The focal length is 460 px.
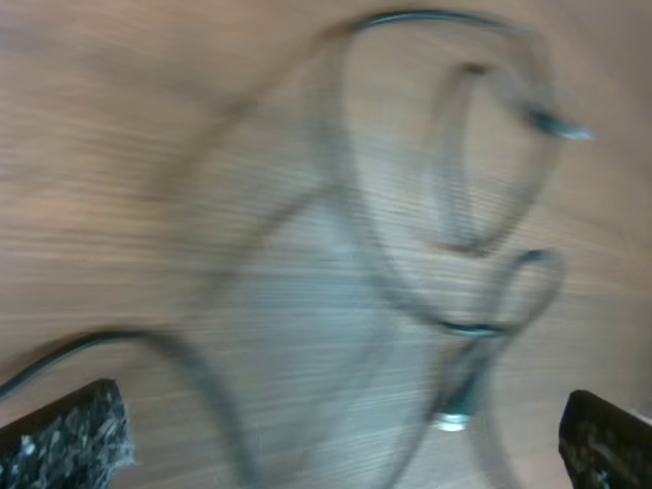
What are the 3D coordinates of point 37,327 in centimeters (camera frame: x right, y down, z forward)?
(-8.2, 2.4, 13.4)

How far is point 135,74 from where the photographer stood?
0.134m

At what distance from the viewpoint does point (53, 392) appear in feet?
0.459

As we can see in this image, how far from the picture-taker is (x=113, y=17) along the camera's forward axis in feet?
0.420

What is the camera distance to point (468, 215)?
0.237m

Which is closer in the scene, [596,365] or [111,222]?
[111,222]

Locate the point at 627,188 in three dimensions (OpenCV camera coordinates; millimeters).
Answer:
(237, -44, 347)

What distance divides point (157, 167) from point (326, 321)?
93 mm

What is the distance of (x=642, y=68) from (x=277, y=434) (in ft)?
1.147

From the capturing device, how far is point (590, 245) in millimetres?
330

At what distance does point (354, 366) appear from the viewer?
0.212 m

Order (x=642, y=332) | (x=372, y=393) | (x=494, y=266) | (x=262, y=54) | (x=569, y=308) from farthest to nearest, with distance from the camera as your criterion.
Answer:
(x=642, y=332), (x=569, y=308), (x=494, y=266), (x=372, y=393), (x=262, y=54)

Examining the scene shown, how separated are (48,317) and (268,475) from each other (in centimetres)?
11.3

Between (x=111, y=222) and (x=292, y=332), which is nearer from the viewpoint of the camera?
(x=111, y=222)

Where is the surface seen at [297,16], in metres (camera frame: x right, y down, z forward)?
(-0.010, -0.079, 0.159)

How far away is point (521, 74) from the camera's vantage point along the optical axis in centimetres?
23.8

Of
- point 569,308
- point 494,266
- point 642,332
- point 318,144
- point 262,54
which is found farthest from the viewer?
point 642,332

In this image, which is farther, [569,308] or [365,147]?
[569,308]

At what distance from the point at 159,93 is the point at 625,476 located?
0.145m

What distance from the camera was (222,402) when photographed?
0.573ft

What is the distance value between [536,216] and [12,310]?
10.39 inches

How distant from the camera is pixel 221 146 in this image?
0.153 metres

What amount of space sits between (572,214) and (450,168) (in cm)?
13.5
